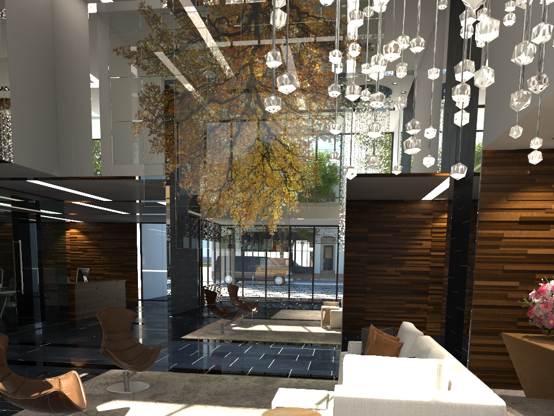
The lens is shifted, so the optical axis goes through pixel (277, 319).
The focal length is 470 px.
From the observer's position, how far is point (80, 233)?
55.5 feet

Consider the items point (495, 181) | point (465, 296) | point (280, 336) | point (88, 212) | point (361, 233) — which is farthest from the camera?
point (88, 212)

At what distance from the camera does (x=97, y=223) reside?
55.1ft

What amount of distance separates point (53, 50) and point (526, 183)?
7154 millimetres

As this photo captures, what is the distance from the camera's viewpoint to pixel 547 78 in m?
0.88

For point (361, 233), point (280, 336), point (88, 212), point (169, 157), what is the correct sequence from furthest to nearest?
point (88, 212) → point (361, 233) → point (280, 336) → point (169, 157)

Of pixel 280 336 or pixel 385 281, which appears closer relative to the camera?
pixel 280 336

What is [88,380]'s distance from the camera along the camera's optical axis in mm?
5748

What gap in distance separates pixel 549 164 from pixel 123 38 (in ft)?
18.3

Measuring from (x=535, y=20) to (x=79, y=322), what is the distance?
1015cm

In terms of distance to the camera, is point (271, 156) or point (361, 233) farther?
point (361, 233)

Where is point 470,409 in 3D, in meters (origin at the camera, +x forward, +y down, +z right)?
(2.83, 0.54, 1.17)

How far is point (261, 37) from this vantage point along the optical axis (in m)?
5.97

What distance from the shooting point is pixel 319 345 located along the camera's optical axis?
23.9 ft

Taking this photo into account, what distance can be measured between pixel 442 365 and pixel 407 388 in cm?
28

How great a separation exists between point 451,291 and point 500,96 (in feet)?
8.74

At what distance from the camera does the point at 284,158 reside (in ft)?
20.1

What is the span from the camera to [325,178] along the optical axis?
607 cm

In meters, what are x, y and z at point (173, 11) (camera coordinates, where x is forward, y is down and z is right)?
(6.09, -4.02, -1.35)

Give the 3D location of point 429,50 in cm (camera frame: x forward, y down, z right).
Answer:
(655, -379, 214)

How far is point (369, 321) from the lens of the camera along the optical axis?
32.9 ft

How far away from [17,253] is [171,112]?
4989 mm

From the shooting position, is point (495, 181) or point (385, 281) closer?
point (495, 181)
